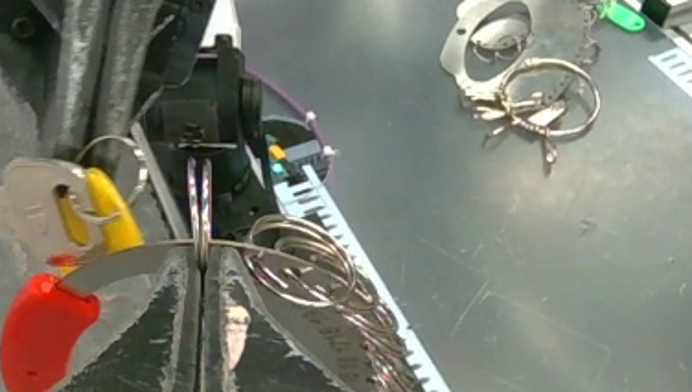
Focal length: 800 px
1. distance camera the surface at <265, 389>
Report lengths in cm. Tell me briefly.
The surface at <265, 389> sits about 8.4 cm away.
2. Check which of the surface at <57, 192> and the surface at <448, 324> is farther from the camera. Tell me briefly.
The surface at <448, 324> is further.
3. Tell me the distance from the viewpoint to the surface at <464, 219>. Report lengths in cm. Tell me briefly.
Maybe 64.7 cm.
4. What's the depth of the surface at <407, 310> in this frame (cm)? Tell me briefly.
That's 59.2 cm.
